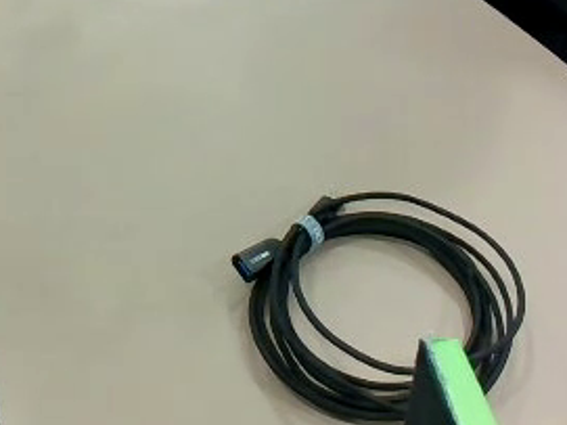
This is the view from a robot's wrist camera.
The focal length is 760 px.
What is the depth value of pixel column 124, row 11? Reply in plain English.
=> Around 625 millimeters.
Find the depth of pixel column 153, row 327. Reply in plain English.
=> It's about 412 millimeters away.
Is the separation between pixel column 172, row 388 and the camera under 230 millimeters?
=> nope
What's the camera depth reading for pixel column 247, row 419? Reply in plain English.
=> 381 millimeters from the camera.
Depth of pixel column 509, row 279 from the viewer? Reply in plain English.
=> Estimated at 477 millimeters.
What's the depth to pixel column 287, row 319? Reply in plain English.
=> Pixel column 287, row 319 sits about 411 millimeters away.
